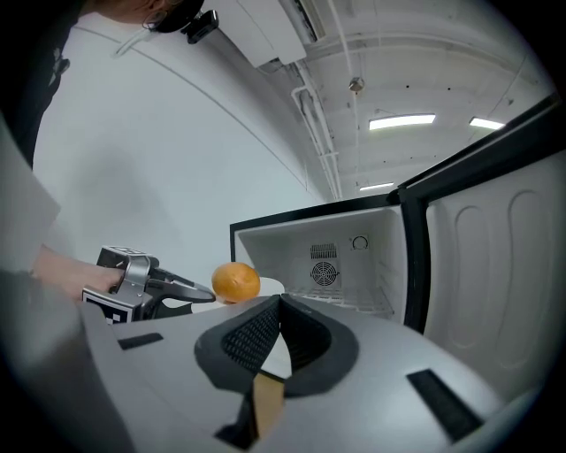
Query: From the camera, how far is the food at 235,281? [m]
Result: 0.196
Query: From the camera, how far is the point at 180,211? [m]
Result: 0.468
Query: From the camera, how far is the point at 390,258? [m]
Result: 0.216
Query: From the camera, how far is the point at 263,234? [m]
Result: 0.343
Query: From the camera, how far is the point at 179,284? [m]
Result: 0.156
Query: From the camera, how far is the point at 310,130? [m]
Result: 1.623
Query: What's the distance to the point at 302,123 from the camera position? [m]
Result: 2.093
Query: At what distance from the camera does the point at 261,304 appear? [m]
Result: 0.092
